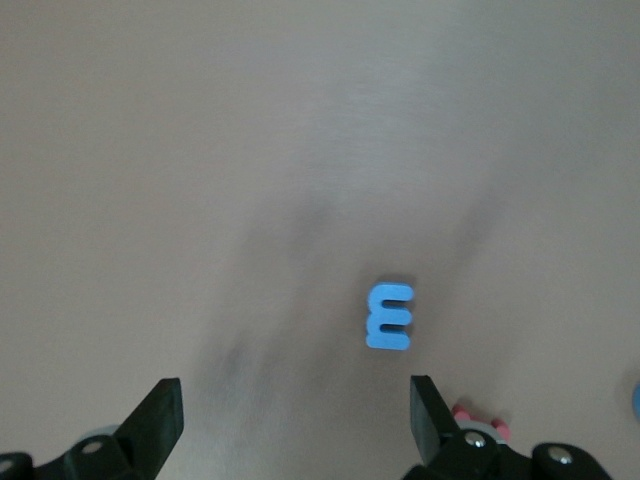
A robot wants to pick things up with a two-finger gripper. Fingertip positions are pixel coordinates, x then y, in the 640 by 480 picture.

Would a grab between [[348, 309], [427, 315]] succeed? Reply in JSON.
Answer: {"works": true}

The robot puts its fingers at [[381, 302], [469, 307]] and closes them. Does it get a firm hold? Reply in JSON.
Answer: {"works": false, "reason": "finger_hits_object"}

